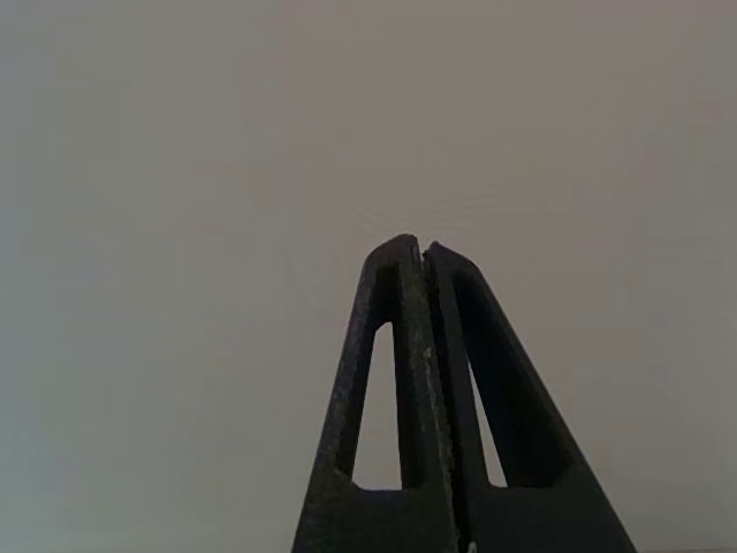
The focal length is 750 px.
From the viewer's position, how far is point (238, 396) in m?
0.687

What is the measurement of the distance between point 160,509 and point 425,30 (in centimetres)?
58.8

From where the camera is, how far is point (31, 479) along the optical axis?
77.0cm

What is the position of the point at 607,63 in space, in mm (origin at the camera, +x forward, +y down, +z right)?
(485, -136, 152)

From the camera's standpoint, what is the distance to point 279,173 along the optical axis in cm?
53.6

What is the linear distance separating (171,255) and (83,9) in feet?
0.634

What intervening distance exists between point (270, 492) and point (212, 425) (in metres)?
0.119

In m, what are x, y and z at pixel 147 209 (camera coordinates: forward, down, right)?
(0.554, -0.049, -0.164)

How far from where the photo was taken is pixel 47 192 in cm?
54.4

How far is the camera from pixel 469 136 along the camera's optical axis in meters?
0.518

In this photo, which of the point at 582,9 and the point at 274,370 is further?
the point at 274,370

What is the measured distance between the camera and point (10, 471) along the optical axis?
0.761 metres

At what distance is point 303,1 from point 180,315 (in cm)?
28.3

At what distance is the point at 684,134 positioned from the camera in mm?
517

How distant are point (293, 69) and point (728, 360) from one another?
0.450 meters

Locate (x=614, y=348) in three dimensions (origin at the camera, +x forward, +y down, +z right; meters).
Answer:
(0.647, 0.063, 0.211)

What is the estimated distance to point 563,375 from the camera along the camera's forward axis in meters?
0.665

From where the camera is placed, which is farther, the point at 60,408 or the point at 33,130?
the point at 60,408

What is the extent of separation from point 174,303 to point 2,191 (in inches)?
6.09

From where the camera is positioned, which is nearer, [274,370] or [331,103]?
[331,103]

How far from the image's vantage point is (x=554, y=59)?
482mm
